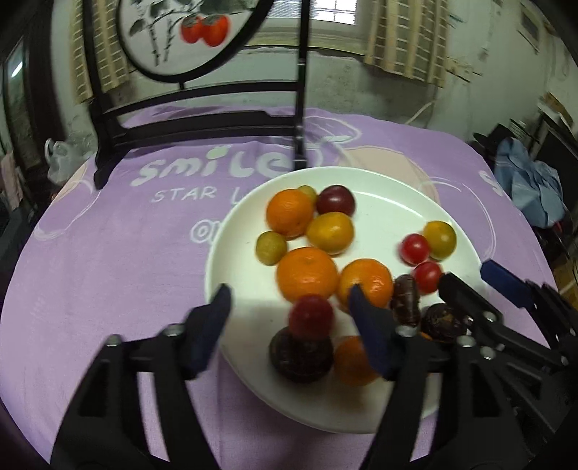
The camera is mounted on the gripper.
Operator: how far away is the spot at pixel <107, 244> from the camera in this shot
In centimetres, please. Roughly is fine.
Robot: about 19 cm
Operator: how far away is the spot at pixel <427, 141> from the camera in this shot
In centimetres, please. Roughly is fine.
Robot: about 35 cm
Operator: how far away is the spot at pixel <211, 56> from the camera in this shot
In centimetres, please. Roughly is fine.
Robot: about 20 cm
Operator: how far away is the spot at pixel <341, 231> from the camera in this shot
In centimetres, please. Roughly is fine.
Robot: about 18 cm
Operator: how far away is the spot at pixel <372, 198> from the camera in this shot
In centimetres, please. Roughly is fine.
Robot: about 24 cm
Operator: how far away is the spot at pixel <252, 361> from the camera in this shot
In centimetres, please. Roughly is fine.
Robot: about 12 cm
